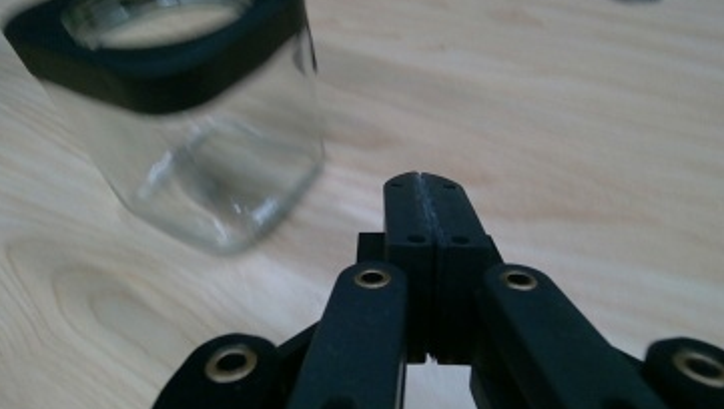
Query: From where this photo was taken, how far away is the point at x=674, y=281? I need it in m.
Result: Depth: 0.157 m.
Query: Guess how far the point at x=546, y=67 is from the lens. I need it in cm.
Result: It's roughly 25.4 cm from the lens.
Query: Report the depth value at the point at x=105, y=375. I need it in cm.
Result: Depth: 14.3 cm.
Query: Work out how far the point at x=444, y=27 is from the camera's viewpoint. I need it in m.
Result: Approximately 0.291 m.
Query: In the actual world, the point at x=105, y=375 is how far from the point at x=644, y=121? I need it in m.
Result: Estimated: 0.262 m.
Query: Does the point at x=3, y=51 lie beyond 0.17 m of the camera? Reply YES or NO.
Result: YES
